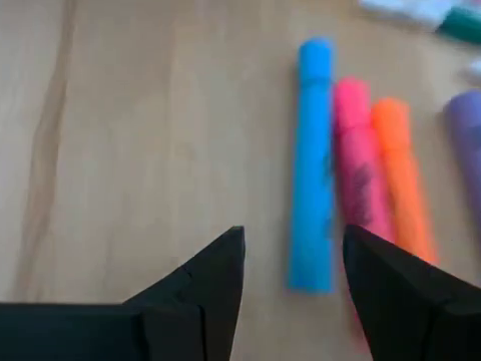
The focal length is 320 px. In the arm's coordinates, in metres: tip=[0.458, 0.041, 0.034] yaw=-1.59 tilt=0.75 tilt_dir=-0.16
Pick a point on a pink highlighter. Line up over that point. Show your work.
Pink highlighter: at (360, 170)
Spot straight below the gripper: (275, 252)
Error right in the picture ≈ 0.035 m
Error up in the picture ≈ 0.033 m
Picture right, in the arm's axes = (cos(yaw), sin(yaw)) = (cos(-1.59), sin(-1.59)) = (-0.019, -1.000)
Picture up, in the arm's axes = (-sin(yaw), cos(yaw)) = (1.000, -0.019)
Move = error right × picture right + error up × picture up = 0.035 × (-0.019, -1.000) + 0.033 × (1.000, -0.019) = (0.032, -0.036) m
New position = tip + move = (0.458, 0.041) + (0.032, -0.036) = (0.490, 0.005) m
Length of the move = √(0.032² + (-0.036)²) = 0.048 m
Lined up to begin with (within 0.02 m)? 0.048 ≥ 0.02, so no
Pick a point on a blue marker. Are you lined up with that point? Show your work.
Blue marker: at (313, 199)
Spot straight below the gripper: (275, 252)
Error right in the picture ≈ 0.014 m
Error up in the picture ≈ 0.019 m
Picture right, in the arm's axes = (cos(yaw), sin(yaw)) = (cos(-1.59), sin(-1.59)) = (-0.019, -1.000)
Picture up, in the arm's axes = (-sin(yaw), cos(yaw)) = (1.000, -0.019)
Move = error right × picture right + error up × picture up = 0.014 × (-0.019, -1.000) + 0.019 × (1.000, -0.019) = (0.019, -0.014) m
New position = tip + move = (0.458, 0.041) + (0.019, -0.014) = (0.477, 0.027) m
Length of the move = √(0.019² + (-0.014)²) = 0.024 m
Lined up (within 0.02 m)? 0.024 ≥ 0.02, so no
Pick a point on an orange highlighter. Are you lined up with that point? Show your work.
Orange highlighter: at (391, 110)
Spot straight below the gripper: (275, 252)
Error right in the picture ≈ 0.055 m
Error up in the picture ≈ 0.065 m
Picture right, in the arm's axes = (cos(yaw), sin(yaw)) = (cos(-1.59), sin(-1.59)) = (-0.019, -1.000)
Picture up, in the arm's axes = (-sin(yaw), cos(yaw)) = (1.000, -0.019)
Move = error right × picture right + error up × picture up = 0.055 × (-0.019, -1.000) + 0.065 × (1.000, -0.019) = (0.064, -0.056) m
New position = tip + move = (0.458, 0.041) + (0.064, -0.056) = (0.522, -0.015) m
Length of the move = √(0.064² + (-0.056)²) = 0.085 m
Lined up (within 0.02 m)? 0.085 ≥ 0.02, so no
